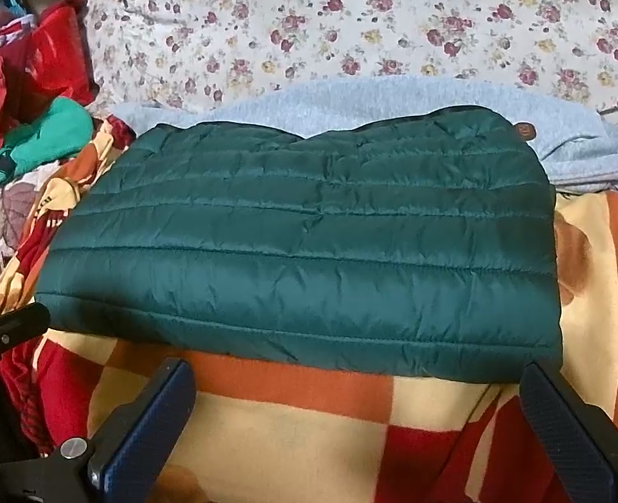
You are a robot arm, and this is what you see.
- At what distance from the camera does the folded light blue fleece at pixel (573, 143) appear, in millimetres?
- 374 millimetres
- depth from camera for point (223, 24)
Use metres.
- 0.635 metres
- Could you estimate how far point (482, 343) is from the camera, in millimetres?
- 209 millimetres
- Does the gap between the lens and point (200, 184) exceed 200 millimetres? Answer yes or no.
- Yes
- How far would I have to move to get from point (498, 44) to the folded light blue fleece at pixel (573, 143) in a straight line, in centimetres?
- 19.5 centimetres
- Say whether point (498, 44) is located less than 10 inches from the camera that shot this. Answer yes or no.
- No
